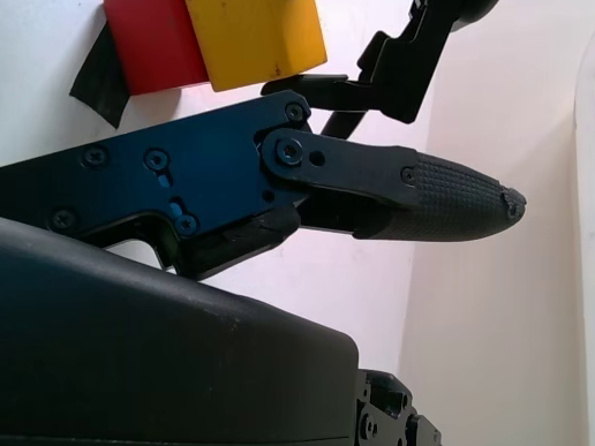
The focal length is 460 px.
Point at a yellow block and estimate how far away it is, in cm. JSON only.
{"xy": [254, 13], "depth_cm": 19.7}
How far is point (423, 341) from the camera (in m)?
0.56
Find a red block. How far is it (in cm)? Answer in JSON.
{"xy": [148, 17], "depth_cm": 21.3}
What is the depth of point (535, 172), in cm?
57.6
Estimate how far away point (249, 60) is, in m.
0.21
